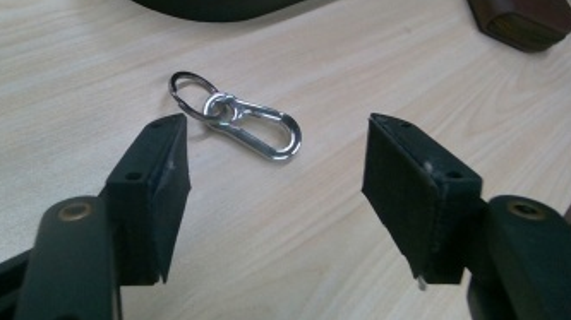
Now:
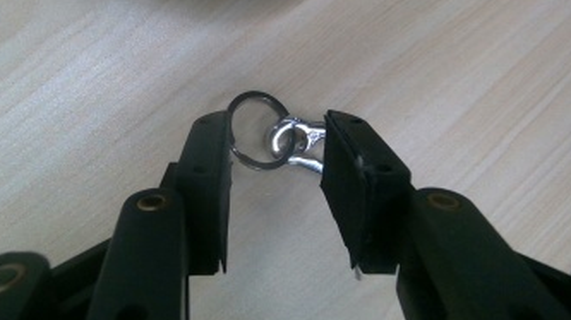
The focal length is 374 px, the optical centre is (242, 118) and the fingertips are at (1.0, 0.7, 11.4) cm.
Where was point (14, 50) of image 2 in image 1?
[20, 15]
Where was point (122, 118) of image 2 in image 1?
[88, 73]
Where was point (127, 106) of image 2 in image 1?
[95, 67]
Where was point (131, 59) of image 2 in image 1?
[106, 38]
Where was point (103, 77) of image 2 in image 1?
[82, 45]
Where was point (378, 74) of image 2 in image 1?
[295, 90]
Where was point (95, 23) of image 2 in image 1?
[86, 13]
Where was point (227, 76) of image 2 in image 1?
[177, 64]
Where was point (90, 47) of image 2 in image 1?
[76, 25]
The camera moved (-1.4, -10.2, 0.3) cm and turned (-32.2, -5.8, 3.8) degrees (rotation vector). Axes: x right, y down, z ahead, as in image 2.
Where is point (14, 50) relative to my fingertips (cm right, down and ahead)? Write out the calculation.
In image 1: (20, 15)
Lens distortion: small
With the camera's turn undone = (20, 15) rotated by (32.2, 5.8, -3.8) degrees = (-21, -248)
Parallax in y = -248 - 50 = -298 px
Pixels from centre = -248 - 118 = -366 px
Depth = (focal length * move down - pixels from centre * move ahead) / parallax = (374 * (-10.2) - (-366) * 0.3) / (-298) = (-3814.8 - (-109.8)) / (-298) = -3705 / (-298) = 12.4 cm
Right of the camera = (x - centre x) * depth / focal length = (14 - 242) * 12.4 / 374 = -7.6 cm
Down from the camera = (y - centre y) * depth / focal length = (50 - 118) * 12.4 / 374 = -2.3 cm
Offset = (right, down, depth) - fingertips = (-7.6, -2.3, 12.4) - (1.0, 0.7, 11.4) = (-8.6, -3.0, 1.0) cm
Would closing now pinch that exact spot? no
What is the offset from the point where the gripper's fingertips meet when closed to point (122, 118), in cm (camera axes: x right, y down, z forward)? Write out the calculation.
In image 1: (88, 73)
Lens distortion: small
With the camera's turn undone = (88, 73) rotated by (32.2, 5.8, -3.8) degrees = (87, -164)
Parallax in y = -164 - 118 = -282 px
Pixels from centre = -164 - 118 = -282 px
Depth = (focal length * move down - pixels from centre * move ahead) / parallax = (374 * (-10.2) - (-282) * 0.3) / (-282) = (-3814.8 - (-84.6)) / (-282) = -3730.2 / (-282) = 13.2 cm
Right of the camera = (x - centre x) * depth / focal length = (122 - 242) * 13.2 / 374 = -4.2 cm
Down from the camera = (y - centre y) * depth / focal length = (118 - 118) * 13.2 / 374 = 0.0 cm
Offset = (right, down, depth) - fingertips = (-4.2, 0.0, 13.2) - (1.0, 0.7, 11.4) = (-5.2, -0.7, 1.8) cm
Would closing now pinch that exact spot? no
